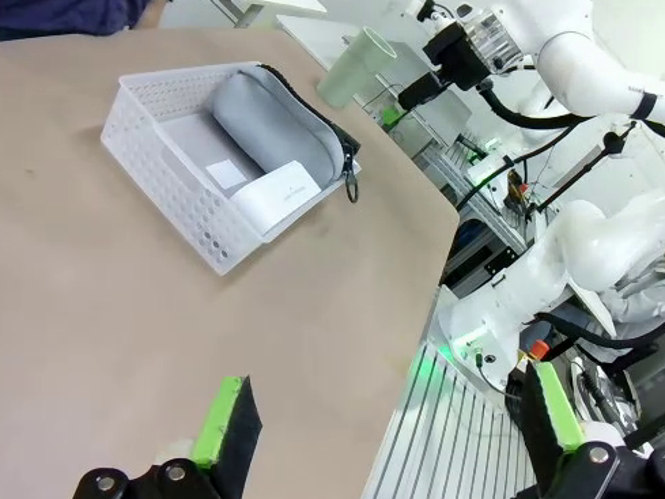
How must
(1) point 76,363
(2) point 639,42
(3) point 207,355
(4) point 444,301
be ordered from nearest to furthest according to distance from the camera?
(1) point 76,363 < (3) point 207,355 < (4) point 444,301 < (2) point 639,42

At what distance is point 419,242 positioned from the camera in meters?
0.84

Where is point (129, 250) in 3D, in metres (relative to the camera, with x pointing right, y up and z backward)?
(-0.181, -0.002, -0.415)

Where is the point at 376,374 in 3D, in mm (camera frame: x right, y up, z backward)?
(48, -141, -542)

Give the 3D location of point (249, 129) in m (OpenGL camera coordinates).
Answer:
(-0.106, 0.152, -0.609)

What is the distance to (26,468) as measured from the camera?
9.65 inches

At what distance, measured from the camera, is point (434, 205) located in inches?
39.84

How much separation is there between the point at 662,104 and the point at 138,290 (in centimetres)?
65.5

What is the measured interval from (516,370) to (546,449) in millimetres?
916

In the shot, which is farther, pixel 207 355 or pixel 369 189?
pixel 369 189

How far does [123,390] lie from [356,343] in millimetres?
289

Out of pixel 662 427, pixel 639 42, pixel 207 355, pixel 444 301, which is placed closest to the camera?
pixel 207 355

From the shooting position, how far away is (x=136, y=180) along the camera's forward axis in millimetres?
465

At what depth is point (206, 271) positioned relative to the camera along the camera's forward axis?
0.46m

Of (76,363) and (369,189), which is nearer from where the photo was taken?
(76,363)

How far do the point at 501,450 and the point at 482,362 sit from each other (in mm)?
179

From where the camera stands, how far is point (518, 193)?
6.666 ft

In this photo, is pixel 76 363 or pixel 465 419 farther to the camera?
pixel 465 419

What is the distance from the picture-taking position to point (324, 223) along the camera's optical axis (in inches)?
26.24

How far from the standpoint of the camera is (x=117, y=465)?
0.958 feet

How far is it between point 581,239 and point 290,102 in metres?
0.55

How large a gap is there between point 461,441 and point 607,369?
681 mm

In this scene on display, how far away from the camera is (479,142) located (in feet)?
7.79
